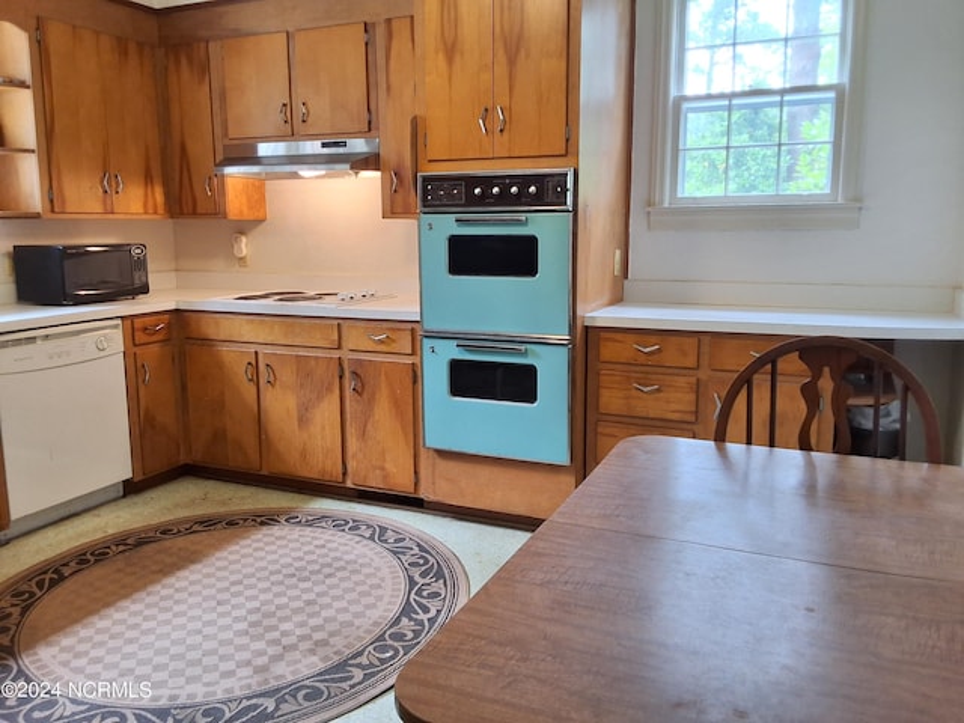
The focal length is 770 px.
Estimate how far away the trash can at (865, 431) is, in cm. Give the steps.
Edge pixels: (892, 400), (892, 458)
Actual span ~ 22.1 cm
Apparent span = 458 - 400 = 58 px
Depth = focal length * actual span / apparent span = 770 * 22.1 / 58 = 293.4 cm
